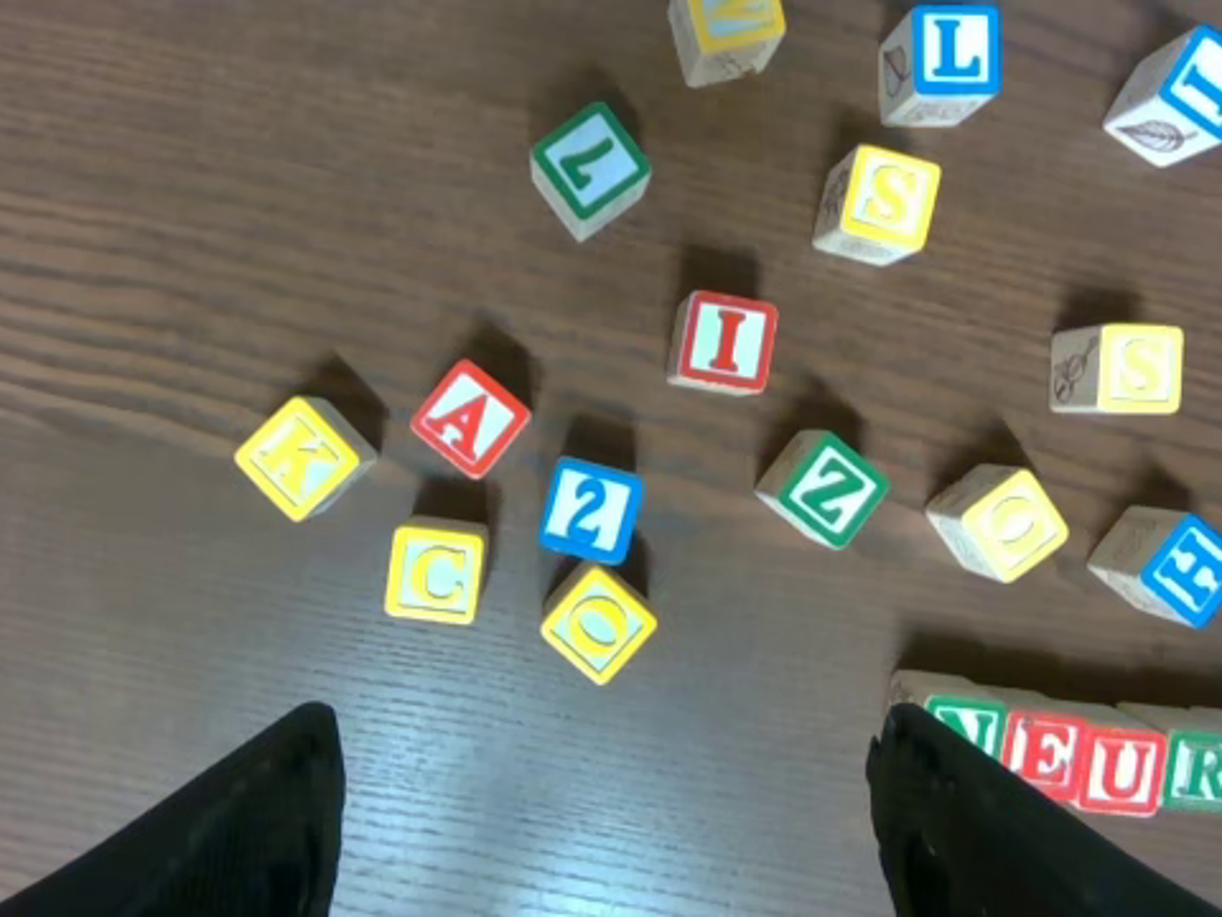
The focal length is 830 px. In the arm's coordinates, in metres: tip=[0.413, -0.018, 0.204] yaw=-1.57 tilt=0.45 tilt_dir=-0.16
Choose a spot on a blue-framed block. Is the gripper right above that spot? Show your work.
Blue-framed block: at (563, 543)
Spot straight below the gripper: (554, 555)
Gap right in the image ≈ 0.003 m
Gap up in the image ≈ 0.004 m
Image right, in the arm's axes = (cos(yaw), sin(yaw)) = (cos(-1.57), sin(-1.57)) = (0.001, -1.000)
Image up, in the arm's axes = (-sin(yaw), cos(yaw)) = (1.000, 0.001)
Move = gap right * image right + gap up * image up = 0.003 * (0.001, -1.000) + 0.004 * (1.000, 0.001) = (0.004, -0.003) m
Goal = tip + move = (0.413, -0.018) + (0.004, -0.003) = (0.417, -0.021) m
Length of the move = sqrt(0.004^2 + (-0.003)^2) = 0.005 m
Lined up (within 0.02 m)? 0.005 < 0.02, so yes
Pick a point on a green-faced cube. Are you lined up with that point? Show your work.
Green-faced cube: at (586, 164)
Spot straight below the gripper: (554, 555)
Gap right in the image ≈ 0.009 m
Gap up in the image ≈ 0.129 m
Image right, in the arm's axes = (cos(yaw), sin(yaw)) = (cos(-1.57), sin(-1.57)) = (0.001, -1.000)
Image up, in the arm's axes = (-sin(yaw), cos(yaw)) = (1.000, 0.001)
Move = gap right * image right + gap up * image up = 0.009 * (0.001, -1.000) + 0.129 * (1.000, 0.001) = (0.129, -0.009) m
Goal = tip + move = (0.413, -0.018) + (0.129, -0.009) = (0.542, -0.027) m
Length of the move = sqrt(0.129^2 + (-0.009)^2) = 0.129 m
Lined up (within 0.02 m)? 0.129 >= 0.02, so no
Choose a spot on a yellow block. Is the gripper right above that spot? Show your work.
Yellow block: at (599, 625)
Spot straight below the gripper: (554, 555)
Gap right in the image ≈ 0.016 m
Gap up in the image ≈ -0.023 m
Image right, in the arm's axes = (cos(yaw), sin(yaw)) = (cos(-1.57), sin(-1.57)) = (0.001, -1.000)
Image up, in the arm's axes = (-sin(yaw), cos(yaw)) = (1.000, 0.001)
Move = gap right * image right + gap up * image up = 0.016 * (0.001, -1.000) + (-0.023) * (1.000, 0.001) = (-0.023, -0.016) m
Goal = tip + move = (0.413, -0.018) + (-0.023, -0.016) = (0.390, -0.034) m
Length of the move = sqrt((-0.023)^2 + (-0.016)^2) = 0.028 m
Lined up (within 0.02 m)? 0.028 >= 0.02, so no
